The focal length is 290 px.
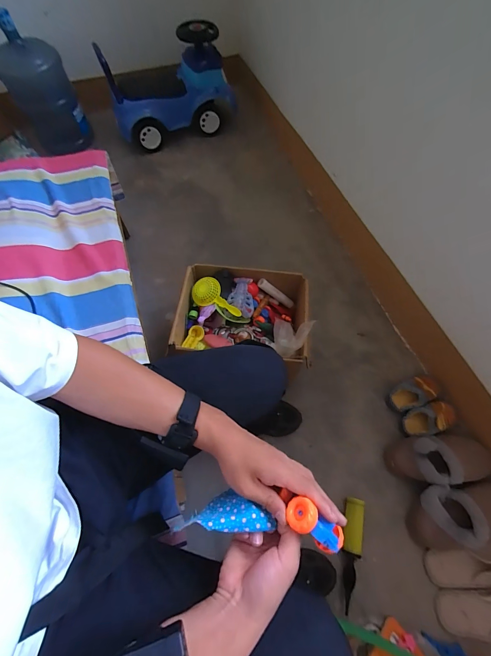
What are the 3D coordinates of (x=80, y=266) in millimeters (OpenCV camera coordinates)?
(-409, -153, 723)

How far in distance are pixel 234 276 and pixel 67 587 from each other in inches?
28.06

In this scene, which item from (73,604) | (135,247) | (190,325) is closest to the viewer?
(73,604)

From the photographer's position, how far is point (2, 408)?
27.6cm

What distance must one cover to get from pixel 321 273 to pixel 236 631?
105.1 cm

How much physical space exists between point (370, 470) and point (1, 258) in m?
1.085

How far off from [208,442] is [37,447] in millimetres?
184

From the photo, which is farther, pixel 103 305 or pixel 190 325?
pixel 190 325

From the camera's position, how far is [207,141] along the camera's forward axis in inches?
55.86

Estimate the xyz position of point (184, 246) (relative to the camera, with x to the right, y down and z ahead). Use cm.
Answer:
(-25.2, -33.9, 121.0)

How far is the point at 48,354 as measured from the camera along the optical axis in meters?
0.313

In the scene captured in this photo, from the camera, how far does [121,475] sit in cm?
42.9

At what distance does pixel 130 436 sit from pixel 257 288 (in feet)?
1.847

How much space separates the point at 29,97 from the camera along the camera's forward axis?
1200 millimetres

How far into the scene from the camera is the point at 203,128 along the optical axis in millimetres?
1424

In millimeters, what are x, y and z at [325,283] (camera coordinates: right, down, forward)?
(309, -170, 1130)

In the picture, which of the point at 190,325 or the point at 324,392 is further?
the point at 324,392

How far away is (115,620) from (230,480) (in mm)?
179

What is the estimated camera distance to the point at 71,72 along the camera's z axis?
1.313m

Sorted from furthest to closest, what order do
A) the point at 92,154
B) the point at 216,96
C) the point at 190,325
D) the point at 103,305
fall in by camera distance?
the point at 216,96 → the point at 92,154 → the point at 190,325 → the point at 103,305

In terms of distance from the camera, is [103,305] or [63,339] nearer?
[63,339]

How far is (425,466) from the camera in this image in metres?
0.770

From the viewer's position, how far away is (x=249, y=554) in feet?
1.145
